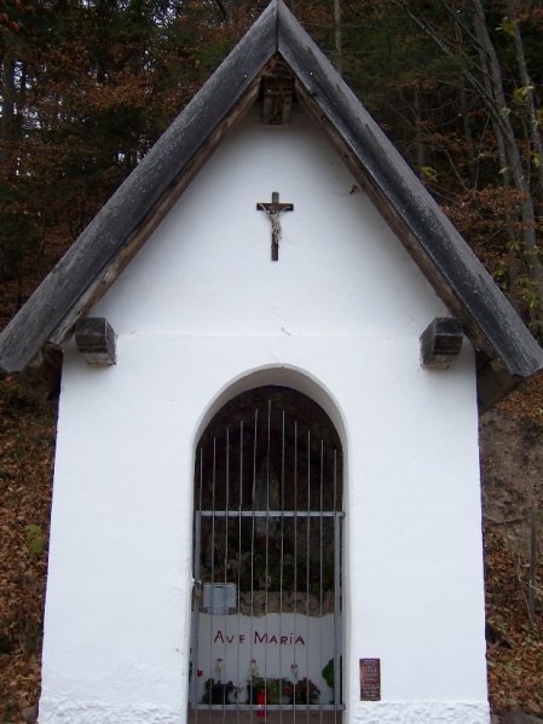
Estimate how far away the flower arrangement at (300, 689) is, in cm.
730.1
